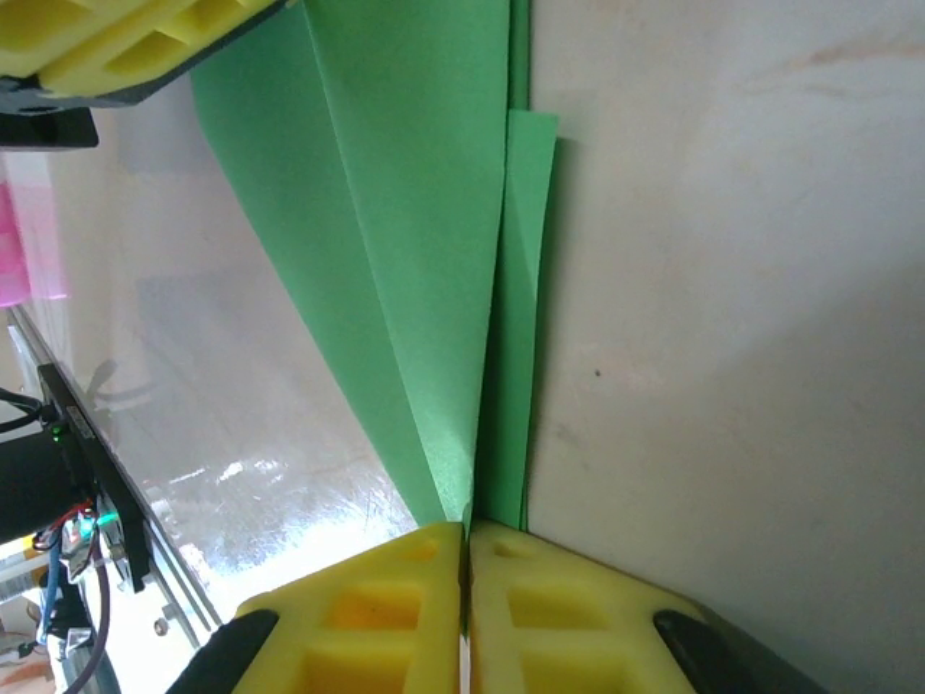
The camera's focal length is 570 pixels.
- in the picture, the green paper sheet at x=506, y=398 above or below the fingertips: above
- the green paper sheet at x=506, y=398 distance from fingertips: 1.2 inches
